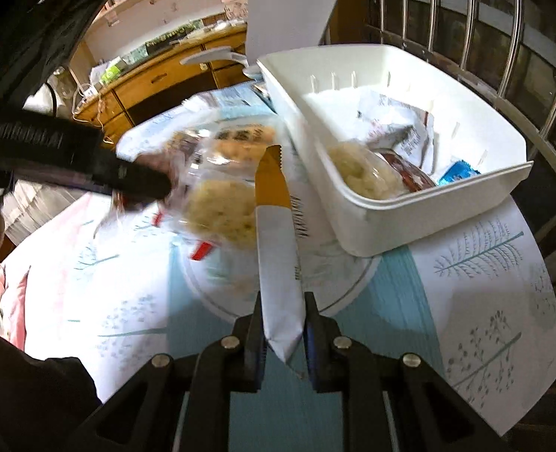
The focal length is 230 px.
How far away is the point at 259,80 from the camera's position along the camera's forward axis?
0.42m

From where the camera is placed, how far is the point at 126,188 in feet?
0.33

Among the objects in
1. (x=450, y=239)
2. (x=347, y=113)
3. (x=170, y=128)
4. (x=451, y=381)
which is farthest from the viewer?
(x=170, y=128)

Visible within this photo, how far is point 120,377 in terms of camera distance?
6.17 inches

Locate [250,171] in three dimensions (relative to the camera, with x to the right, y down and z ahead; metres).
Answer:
(-0.028, -0.057, 0.230)

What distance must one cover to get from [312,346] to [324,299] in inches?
4.10

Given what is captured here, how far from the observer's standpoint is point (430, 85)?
24.4 cm

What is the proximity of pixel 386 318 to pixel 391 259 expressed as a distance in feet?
0.17

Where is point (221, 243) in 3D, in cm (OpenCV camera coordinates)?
(-5.0, 1.5, 19.6)

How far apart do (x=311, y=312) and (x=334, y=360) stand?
27 mm

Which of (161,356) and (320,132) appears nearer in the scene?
(161,356)

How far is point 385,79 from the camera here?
332 millimetres

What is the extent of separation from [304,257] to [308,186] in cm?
8.1

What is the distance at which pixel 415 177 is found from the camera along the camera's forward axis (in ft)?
0.62

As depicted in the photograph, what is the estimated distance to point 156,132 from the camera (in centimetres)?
39.7

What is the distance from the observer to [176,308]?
191 millimetres

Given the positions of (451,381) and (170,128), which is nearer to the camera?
(451,381)

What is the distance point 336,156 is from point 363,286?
12.3 cm

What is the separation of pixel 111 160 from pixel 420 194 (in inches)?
6.42

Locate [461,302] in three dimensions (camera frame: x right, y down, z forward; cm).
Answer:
(16.2, 6.5, 14.5)

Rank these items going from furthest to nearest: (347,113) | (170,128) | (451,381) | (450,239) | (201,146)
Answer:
1. (170,128)
2. (347,113)
3. (201,146)
4. (450,239)
5. (451,381)

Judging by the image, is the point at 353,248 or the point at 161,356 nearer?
the point at 161,356

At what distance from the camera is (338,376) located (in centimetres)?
6.2
